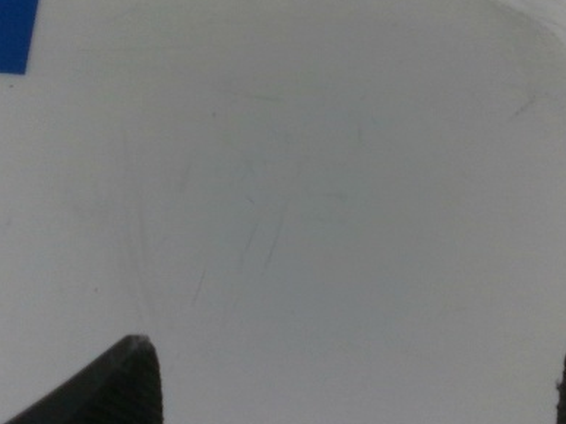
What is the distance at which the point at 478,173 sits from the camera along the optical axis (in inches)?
11.80

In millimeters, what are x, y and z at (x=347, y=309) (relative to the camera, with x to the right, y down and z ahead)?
(29, 43, 294)

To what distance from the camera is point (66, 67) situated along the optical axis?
325 mm

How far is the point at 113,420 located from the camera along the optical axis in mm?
97

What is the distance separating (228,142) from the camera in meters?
0.312

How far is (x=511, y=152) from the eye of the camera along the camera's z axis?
30.0 centimetres

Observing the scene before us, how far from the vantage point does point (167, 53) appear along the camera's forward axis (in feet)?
1.059

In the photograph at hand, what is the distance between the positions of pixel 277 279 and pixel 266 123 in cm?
7.4

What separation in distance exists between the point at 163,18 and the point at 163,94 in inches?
1.55

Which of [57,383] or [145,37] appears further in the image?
[145,37]

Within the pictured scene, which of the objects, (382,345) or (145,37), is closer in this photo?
(382,345)

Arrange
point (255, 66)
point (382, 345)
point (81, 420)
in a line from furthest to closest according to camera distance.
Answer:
1. point (255, 66)
2. point (382, 345)
3. point (81, 420)

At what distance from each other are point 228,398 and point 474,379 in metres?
0.107

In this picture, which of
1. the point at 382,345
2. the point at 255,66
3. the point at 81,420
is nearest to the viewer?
the point at 81,420

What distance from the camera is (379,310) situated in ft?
0.959

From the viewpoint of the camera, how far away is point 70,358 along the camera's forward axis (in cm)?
29.8

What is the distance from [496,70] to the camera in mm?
308

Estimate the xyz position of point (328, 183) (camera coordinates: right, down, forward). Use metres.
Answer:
(0.021, -0.013, 0.305)

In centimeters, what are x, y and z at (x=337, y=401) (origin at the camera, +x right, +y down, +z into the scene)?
(2.4, 8.2, 28.7)

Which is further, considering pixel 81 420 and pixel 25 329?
pixel 25 329

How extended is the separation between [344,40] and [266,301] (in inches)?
5.12

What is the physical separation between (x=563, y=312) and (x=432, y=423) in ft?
0.247

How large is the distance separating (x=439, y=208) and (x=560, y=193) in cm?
5.5
